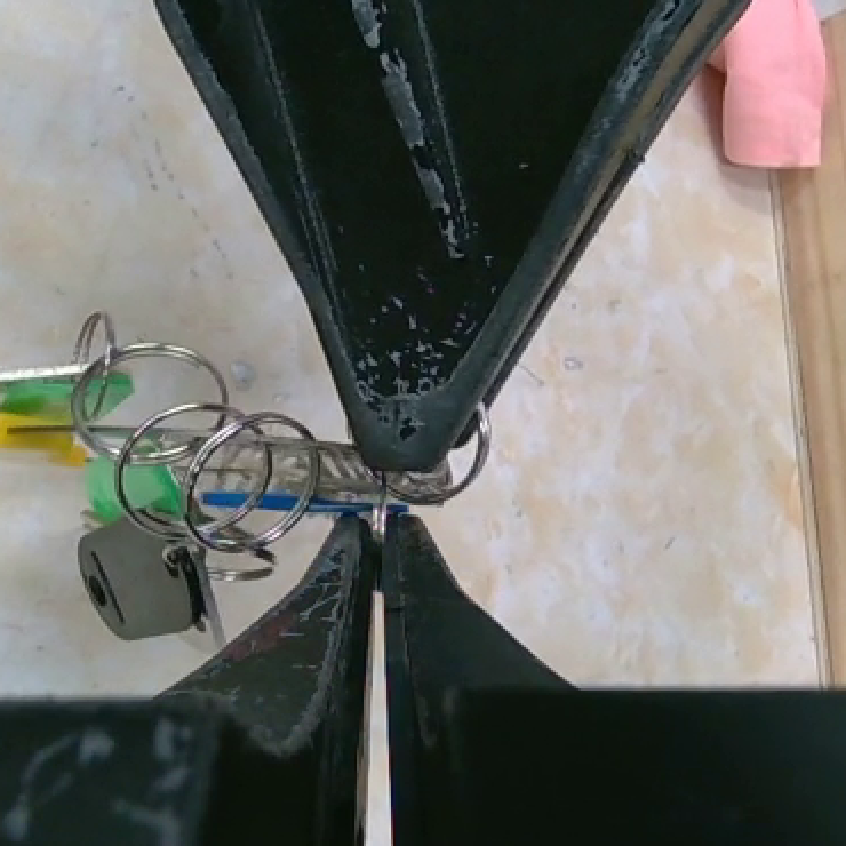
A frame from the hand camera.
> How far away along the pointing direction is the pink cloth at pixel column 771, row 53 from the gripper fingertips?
Approximately 31.0 centimeters.
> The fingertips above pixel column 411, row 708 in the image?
Yes.
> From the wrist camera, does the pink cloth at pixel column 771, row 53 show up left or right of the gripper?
right
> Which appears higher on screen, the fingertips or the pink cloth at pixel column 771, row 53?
The pink cloth at pixel column 771, row 53.
